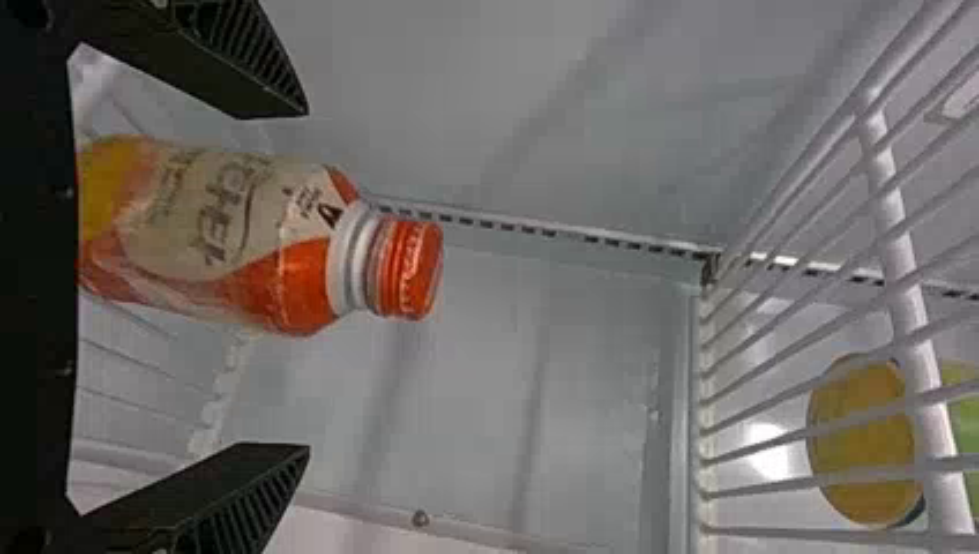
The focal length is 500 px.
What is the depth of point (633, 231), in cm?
31.6
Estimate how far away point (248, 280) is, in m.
0.16
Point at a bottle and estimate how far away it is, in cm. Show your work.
Position in the image: (243, 238)
Opposite edges: (242, 322), (268, 158)
Span in pixels = √((268 - 242)² + (322 - 158)²) = 166 px
Physical span ≈ 5.7 cm
Depth = focal length · physical span / span in pixels = 500 · 5.7 / 166 = 17.2 cm
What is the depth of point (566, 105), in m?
0.23
